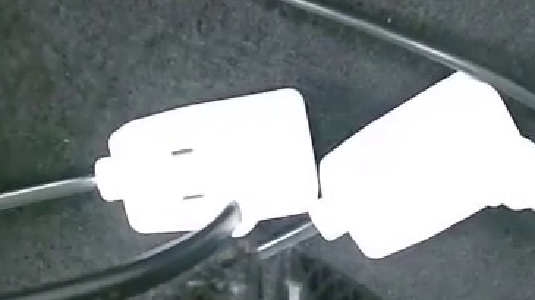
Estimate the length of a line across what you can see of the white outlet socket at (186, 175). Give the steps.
True span ≈ 5.6 cm
Edges: (99, 191), (312, 152)
Span in the image = √((312 - 99)² + (191 - 152)²) = 217 px
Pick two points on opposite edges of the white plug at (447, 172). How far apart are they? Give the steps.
True span ≈ 3.6 cm
Edges: (435, 84), (455, 224)
Span in the image = √((455 - 435)² + (224 - 84)²) = 141 px
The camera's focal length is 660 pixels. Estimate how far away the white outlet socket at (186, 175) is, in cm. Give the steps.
Depth = focal length · true span / span in the image = 660 · 5.6 / 217 = 17.0 cm
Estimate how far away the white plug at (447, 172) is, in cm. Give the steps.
Depth = focal length · true span / span in the image = 660 · 3.6 / 141 = 16.9 cm
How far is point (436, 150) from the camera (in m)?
0.16
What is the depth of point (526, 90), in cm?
16.7
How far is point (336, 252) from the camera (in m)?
0.19
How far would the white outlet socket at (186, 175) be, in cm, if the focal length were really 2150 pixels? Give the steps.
Depth = focal length · true span / span in the image = 2150 · 5.6 / 217 = 55.5 cm
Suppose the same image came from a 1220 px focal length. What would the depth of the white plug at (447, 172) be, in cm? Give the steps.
Depth = focal length · true span / span in the image = 1220 · 3.6 / 141 = 31.1 cm
